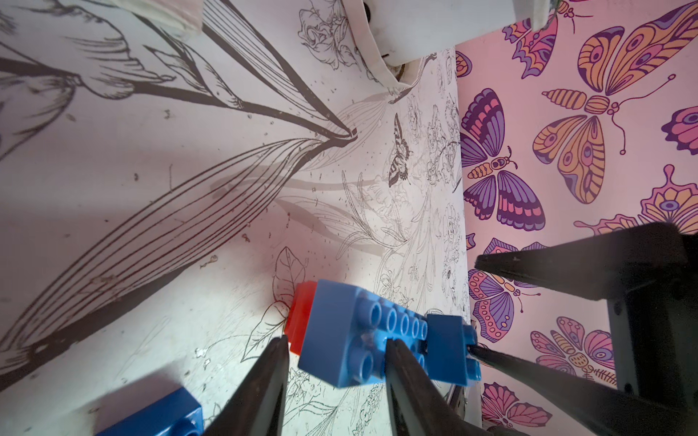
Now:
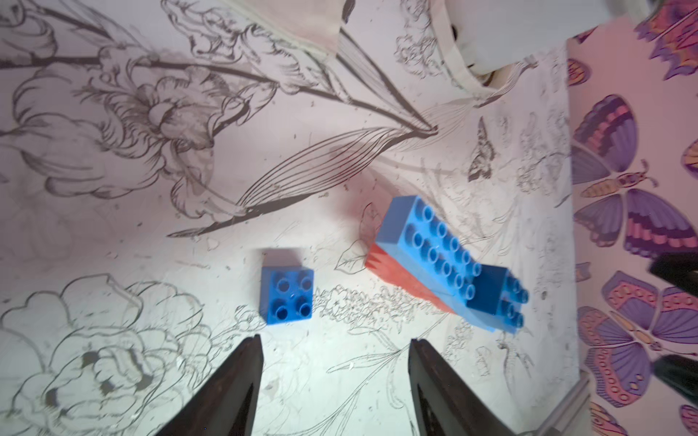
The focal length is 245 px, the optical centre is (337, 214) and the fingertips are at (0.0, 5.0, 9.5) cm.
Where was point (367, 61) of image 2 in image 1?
[261, 43]
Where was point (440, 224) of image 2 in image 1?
[390, 313]
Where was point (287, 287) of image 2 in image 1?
out of view
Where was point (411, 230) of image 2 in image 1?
[357, 347]
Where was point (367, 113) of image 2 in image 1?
[267, 122]
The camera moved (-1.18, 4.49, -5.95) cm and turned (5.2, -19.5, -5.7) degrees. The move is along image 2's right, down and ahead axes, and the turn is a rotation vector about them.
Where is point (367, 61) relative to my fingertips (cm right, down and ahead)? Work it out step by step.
In image 1: (261, 43)
Lens distortion: small, but non-square pixels can throw off triangulation
Depth by eye ≈ 22.7 cm
Right of the camera ≈ 2.8 cm
Down from the camera ≈ -13.3 cm
From the fingertips = (right, down, depth) − fingertips = (2.8, -13.3, 22.7) − (0.0, 5.0, 9.5) = (2.8, -18.3, 13.2) cm
Between the fingers? no
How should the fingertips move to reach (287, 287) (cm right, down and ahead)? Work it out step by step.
In image 1: out of view, so can't triangulate
Depth by eye ≈ 15.7 cm
Right of the camera ≈ -3.2 cm
Down from the camera ≈ 4.4 cm
From the fingertips = (right, down, depth) − fingertips = (-3.2, 4.4, 15.7) − (0.0, 5.0, 9.5) = (-3.2, -0.6, 6.2) cm
Between the fingers? no
